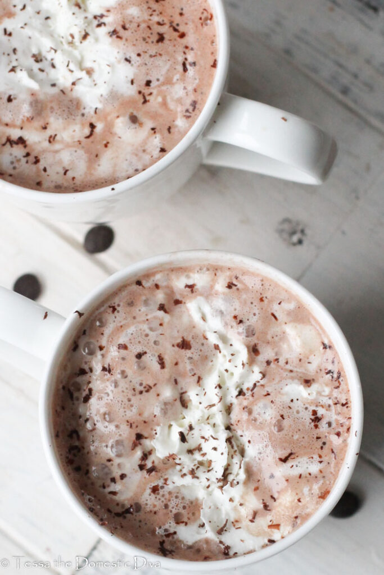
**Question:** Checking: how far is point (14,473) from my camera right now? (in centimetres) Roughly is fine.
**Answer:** 34 centimetres

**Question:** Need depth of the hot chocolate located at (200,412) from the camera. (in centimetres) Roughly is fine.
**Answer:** 28 centimetres

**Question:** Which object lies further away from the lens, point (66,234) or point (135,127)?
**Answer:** point (66,234)

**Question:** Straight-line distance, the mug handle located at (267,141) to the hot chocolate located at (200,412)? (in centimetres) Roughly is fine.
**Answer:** 8 centimetres

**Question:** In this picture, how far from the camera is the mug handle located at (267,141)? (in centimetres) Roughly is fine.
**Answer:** 27 centimetres

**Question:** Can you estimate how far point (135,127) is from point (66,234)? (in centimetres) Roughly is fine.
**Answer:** 7 centimetres

